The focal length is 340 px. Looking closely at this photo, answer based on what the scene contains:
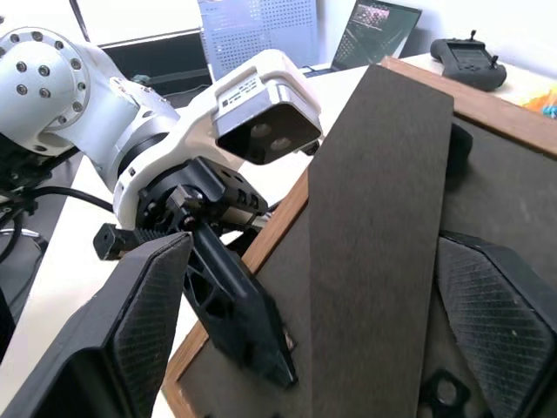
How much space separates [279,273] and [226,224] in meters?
0.049

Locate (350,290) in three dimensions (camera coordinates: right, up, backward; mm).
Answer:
(22, -23, -98)

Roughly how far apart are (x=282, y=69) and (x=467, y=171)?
0.268ft

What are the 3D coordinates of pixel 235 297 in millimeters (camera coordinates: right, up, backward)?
(-14, -31, -121)

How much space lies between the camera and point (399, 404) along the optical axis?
0.091m

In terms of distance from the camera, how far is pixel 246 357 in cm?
11.8

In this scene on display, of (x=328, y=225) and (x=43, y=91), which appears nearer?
(x=328, y=225)

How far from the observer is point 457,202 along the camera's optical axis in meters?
0.105

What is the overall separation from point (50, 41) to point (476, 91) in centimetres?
20.0

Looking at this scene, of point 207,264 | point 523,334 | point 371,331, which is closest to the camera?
point 523,334

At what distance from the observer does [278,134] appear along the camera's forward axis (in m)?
0.154

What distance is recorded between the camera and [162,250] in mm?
84

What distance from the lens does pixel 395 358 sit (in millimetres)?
93

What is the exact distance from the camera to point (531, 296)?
64 millimetres

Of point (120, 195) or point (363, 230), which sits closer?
point (363, 230)

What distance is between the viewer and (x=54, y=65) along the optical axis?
176 mm

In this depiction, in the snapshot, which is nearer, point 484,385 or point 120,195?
point 484,385

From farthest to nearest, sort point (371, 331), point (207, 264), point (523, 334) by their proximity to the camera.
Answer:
point (207, 264), point (371, 331), point (523, 334)

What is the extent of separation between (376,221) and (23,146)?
0.201 meters

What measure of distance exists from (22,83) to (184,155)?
3.80 inches

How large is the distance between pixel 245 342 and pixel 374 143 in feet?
0.259

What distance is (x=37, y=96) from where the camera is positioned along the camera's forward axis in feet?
0.579

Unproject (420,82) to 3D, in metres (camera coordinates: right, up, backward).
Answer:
(0.048, 0.042, -0.112)
